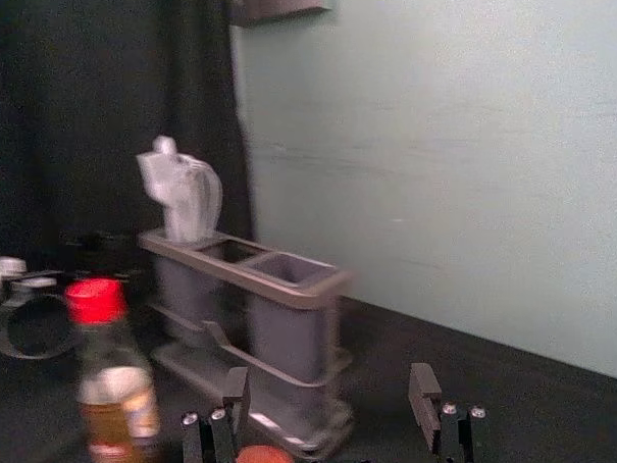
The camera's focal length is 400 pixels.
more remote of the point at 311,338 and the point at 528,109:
point at 528,109
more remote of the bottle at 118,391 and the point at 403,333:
point at 403,333
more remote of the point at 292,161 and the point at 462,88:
point at 292,161
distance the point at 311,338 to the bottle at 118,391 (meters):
0.150
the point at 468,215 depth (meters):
0.788
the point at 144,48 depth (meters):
0.876
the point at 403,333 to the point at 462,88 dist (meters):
0.467
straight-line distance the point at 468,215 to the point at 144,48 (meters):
0.778
